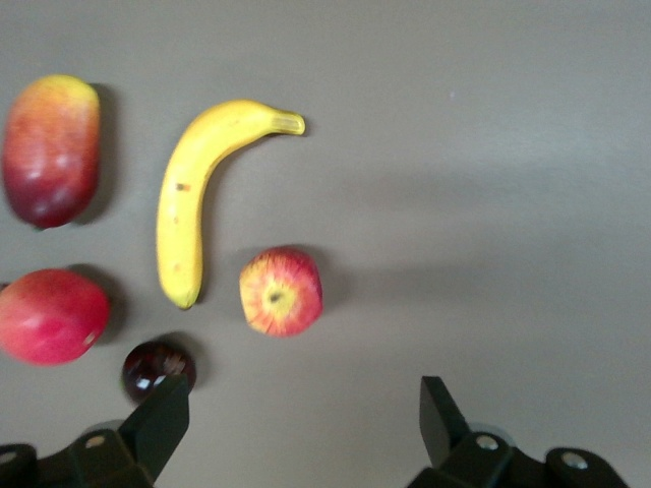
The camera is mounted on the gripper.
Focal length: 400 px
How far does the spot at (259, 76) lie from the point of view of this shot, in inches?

About 13.2 inches from the camera.

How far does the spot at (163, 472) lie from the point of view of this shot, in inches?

About 15.3 inches from the camera.

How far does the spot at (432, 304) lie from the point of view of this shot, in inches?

About 14.5 inches from the camera.

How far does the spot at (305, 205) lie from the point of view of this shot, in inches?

About 13.8 inches from the camera.

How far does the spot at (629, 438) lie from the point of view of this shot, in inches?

About 15.4 inches from the camera.

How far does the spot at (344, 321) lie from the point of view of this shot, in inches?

About 14.5 inches from the camera.

